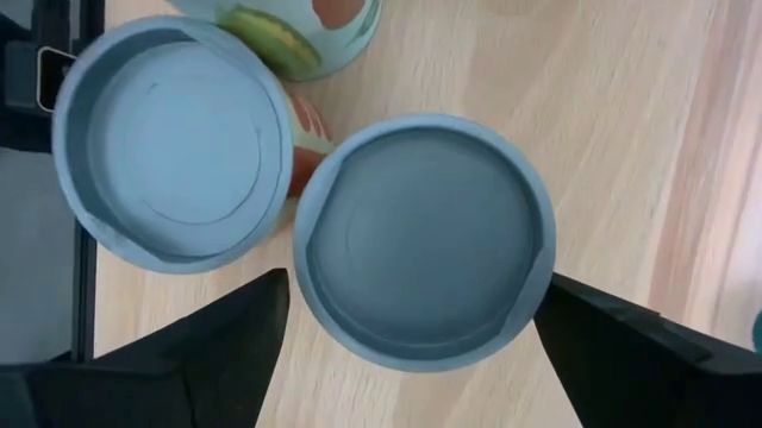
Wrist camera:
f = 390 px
<question>Left or right of the gripper: the neighbour?</question>
<answer>Left.</answer>
<question>Need to align with the bluish-grey can: what's my horizontal and vertical correction?</question>
<answer>Right by 0.001 m, up by 0.016 m.</answer>
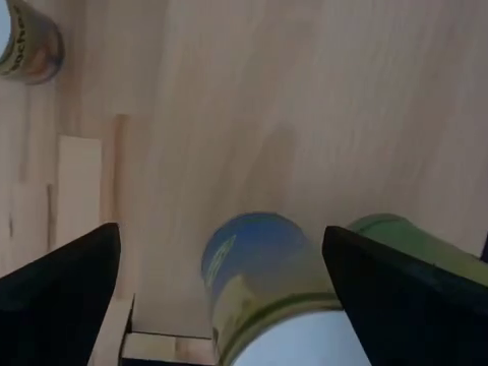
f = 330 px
<question>Left or right of the gripper: the blue-and-yellow labelled can seen at x=263, y=285?</question>
<answer>Right.</answer>
